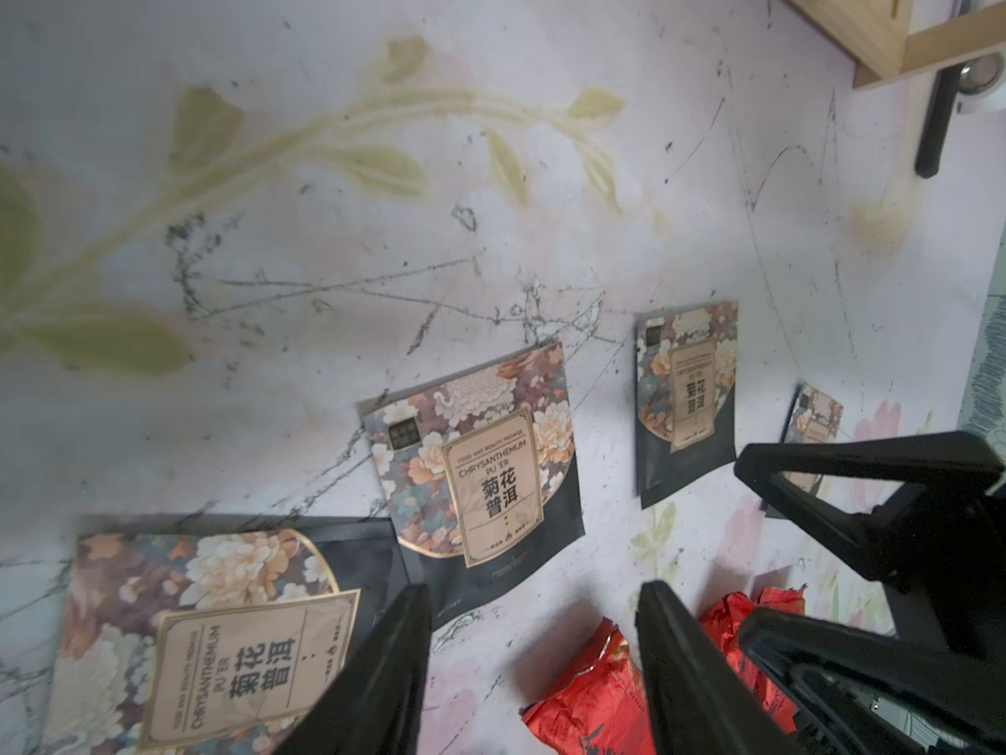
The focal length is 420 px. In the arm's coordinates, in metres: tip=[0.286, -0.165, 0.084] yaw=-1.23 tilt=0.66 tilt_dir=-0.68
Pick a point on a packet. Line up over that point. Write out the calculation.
Packet: at (683, 341)
Going straight down, the gripper lands at: (430, 494)
Offset right in the picture ≈ 0.131 m
Offset up in the picture ≈ 0.045 m
Picture right, in the arm's axes = (cos(yaw), sin(yaw)) = (cos(-1.23), sin(-1.23)) = (0.334, -0.942)
Picture up, in the arm's axes = (-sin(yaw), cos(yaw)) = (0.942, 0.334)
Move = offset right × picture right + offset up × picture up = 0.131 × (0.334, -0.942) + 0.045 × (0.942, 0.334) = (0.086, -0.108) m
Target = tip + move = (0.286, -0.165) + (0.086, -0.108) = (0.372, -0.273) m
Distance to move = √(0.086² + (-0.108)²) = 0.138 m
Lined up before the move (within 0.02 m)? 0.138 ≥ 0.02, so no
